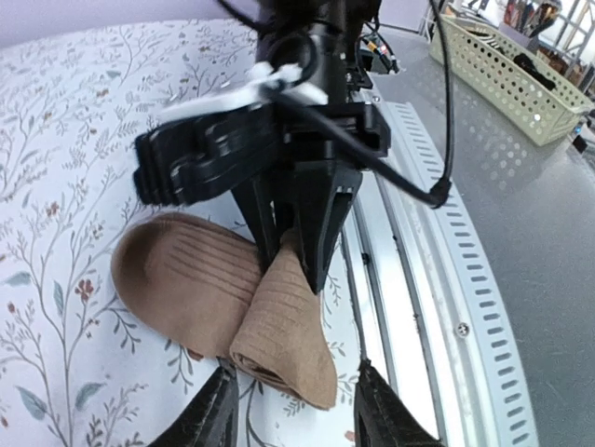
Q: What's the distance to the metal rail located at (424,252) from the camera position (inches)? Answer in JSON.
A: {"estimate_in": 9.3}
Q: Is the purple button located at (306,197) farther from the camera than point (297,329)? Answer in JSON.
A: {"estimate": null}
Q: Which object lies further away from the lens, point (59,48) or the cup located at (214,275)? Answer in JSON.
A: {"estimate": null}
